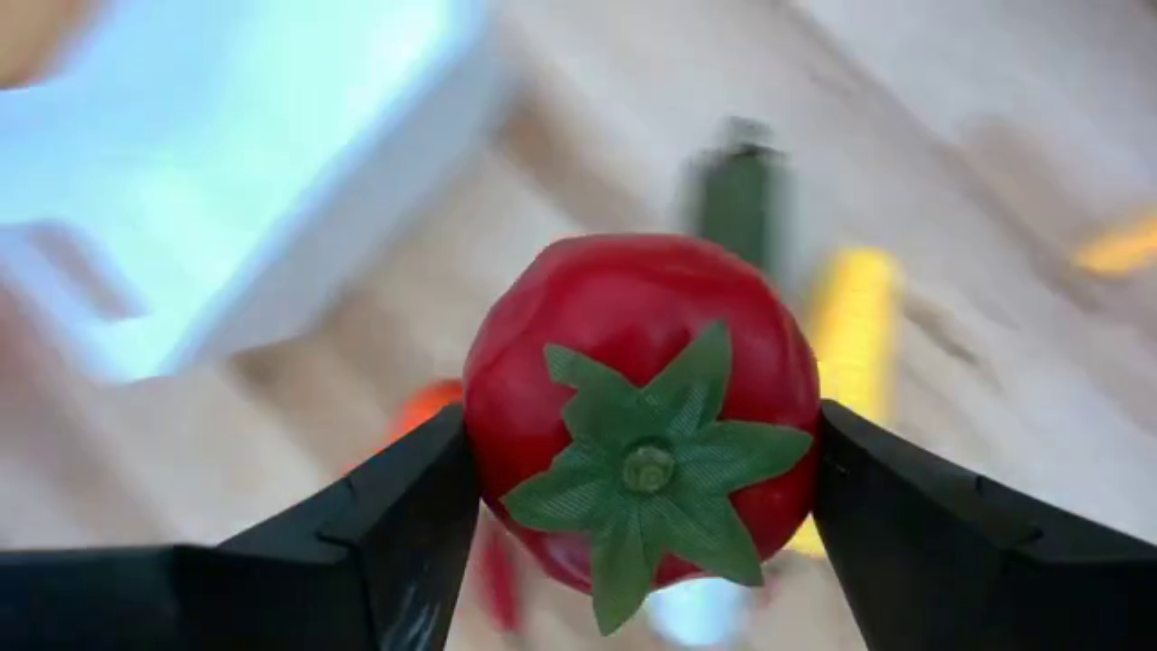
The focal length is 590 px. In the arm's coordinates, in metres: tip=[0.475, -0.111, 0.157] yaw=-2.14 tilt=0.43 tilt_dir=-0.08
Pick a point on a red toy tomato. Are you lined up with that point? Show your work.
Red toy tomato: pixel (640, 378)
Where the gripper would land: (642, 429)
Error right in the picture ~ 0.002 m
Error up in the picture ~ 0.011 m
Picture right, in the arm's axes = (cos(yaw), sin(yaw)) = (cos(-2.14), sin(-2.14)) = (-0.539, -0.842)
Picture up, in the arm's axes = (-sin(yaw), cos(yaw)) = (0.842, -0.539)
Move = error right * picture right + error up * picture up = 0.002 * (-0.539, -0.842) + 0.011 * (0.842, -0.539) = (0.008, -0.008) m
Goal = tip + move = (0.475, -0.111) + (0.008, -0.008) = (0.483, -0.119) m
Length of the move = sqrt(0.008**2 + (-0.008)**2) = 0.011 m
Lined up (within 0.02 m)? 0.011 < 0.02, so yes
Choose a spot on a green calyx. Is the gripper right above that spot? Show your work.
Green calyx: pixel (640, 480)
Where the gripper would land: (642, 429)
Error right in the picture ~ 0.003 m
Error up in the picture ~ -0.003 m
Picture right, in the arm's axes = (cos(yaw), sin(yaw)) = (cos(-2.14), sin(-2.14)) = (-0.539, -0.842)
Picture up, in the arm's axes = (-sin(yaw), cos(yaw)) = (0.842, -0.539)
Move = error right * picture right + error up * picture up = 0.003 * (-0.539, -0.842) + (-0.003) * (0.842, -0.539) = (-0.004, -0.001) m
Goal = tip + move = (0.475, -0.111) + (-0.004, -0.001) = (0.471, -0.112) m
Length of the move = sqrt((-0.004)**2 + (-0.001)**2) = 0.004 m
Lined up (within 0.02 m)? 0.004 < 0.02, so yes
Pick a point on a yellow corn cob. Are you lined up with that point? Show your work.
Yellow corn cob: pixel (854, 326)
Where the gripper would land: (642, 429)
Error right in the picture ~ 0.064 m
Error up in the picture ~ 0.022 m
Picture right, in the arm's axes = (cos(yaw), sin(yaw)) = (cos(-2.14), sin(-2.14)) = (-0.539, -0.842)
Picture up, in the arm's axes = (-sin(yaw), cos(yaw)) = (0.842, -0.539)
Move = error right * picture right + error up * picture up = 0.064 * (-0.539, -0.842) + 0.022 * (0.842, -0.539) = (-0.016, -0.066) m
Goal = tip + move = (0.475, -0.111) + (-0.016, -0.066) = (0.459, -0.177) m
Length of the move = sqrt((-0.016)**2 + (-0.066)**2) = 0.068 m
Lined up (within 0.02 m)? 0.068 >= 0.02, so no
